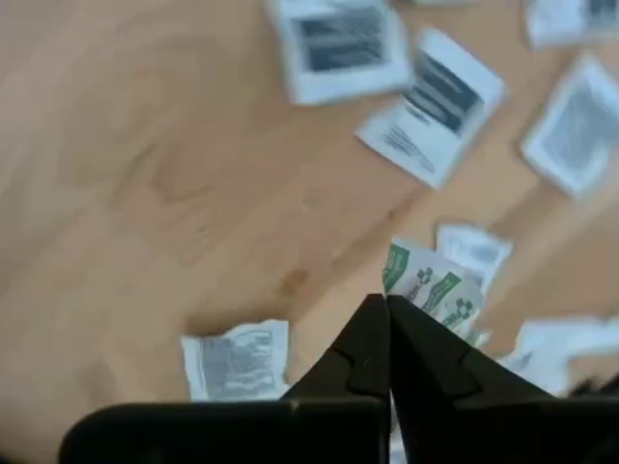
Range to the spot at 593,161?
A) 30.3 cm
B) 9.5 cm
C) 13.9 cm
D) 20.6 cm
D)
between the spot at 45,398 and the spot at 489,365 which is further from camera
A) the spot at 45,398
B) the spot at 489,365
A)
Please report the distance between the lens and the spot at 614,178.
A) 21.3 cm
B) 100.2 cm
C) 217.1 cm
D) 46.2 cm
A)
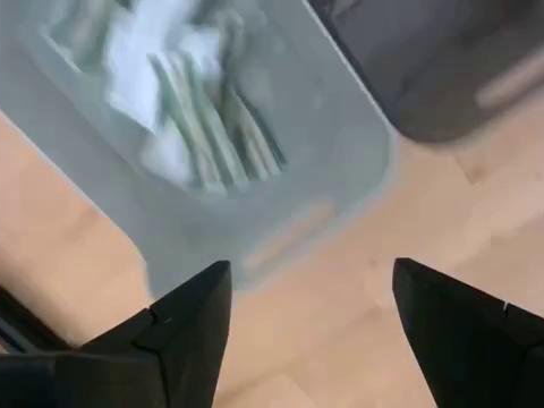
Range to the spot at 296,350?
A) 27.8 cm
B) 18.0 cm
C) 11.7 cm
A)
between the spot at 470,305 and the spot at 304,266 which is further from camera
A) the spot at 304,266
B) the spot at 470,305
A)
Please report the distance between the lens and the spot at 447,142.
A) 3.4 cm
B) 22.6 cm
C) 6.4 cm
D) 12.0 cm
B)
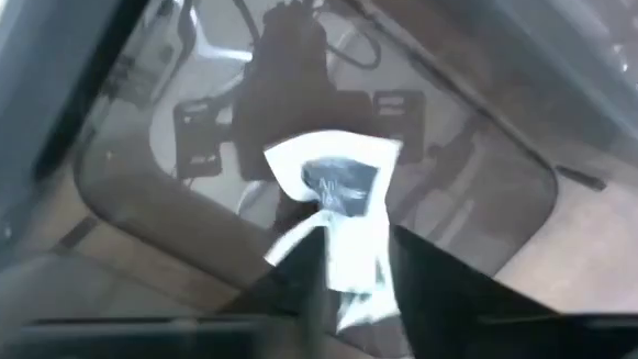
Range to the spot at 492,19?
A) 12.0 cm
B) 16.9 cm
C) 23.9 cm
A)
between the spot at 130,272 and the spot at 118,14 which is further from camera
A) the spot at 118,14
B) the spot at 130,272
B)
Please report the distance between the lens and the spot at 87,70.
A) 5.4 cm
B) 10.1 cm
B)
